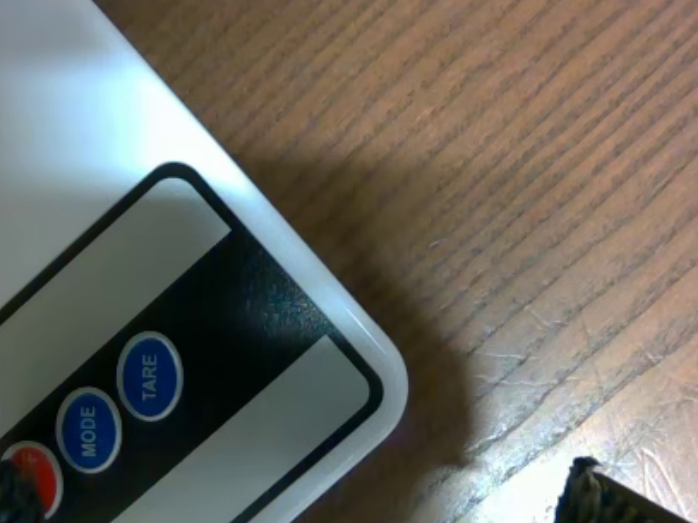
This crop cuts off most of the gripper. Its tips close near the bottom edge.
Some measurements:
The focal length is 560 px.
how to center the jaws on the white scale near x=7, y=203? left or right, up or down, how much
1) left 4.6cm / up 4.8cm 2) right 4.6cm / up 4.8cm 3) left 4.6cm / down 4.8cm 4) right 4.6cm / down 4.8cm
1
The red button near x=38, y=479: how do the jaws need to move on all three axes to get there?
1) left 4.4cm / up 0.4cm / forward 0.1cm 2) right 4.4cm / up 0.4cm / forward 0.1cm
1
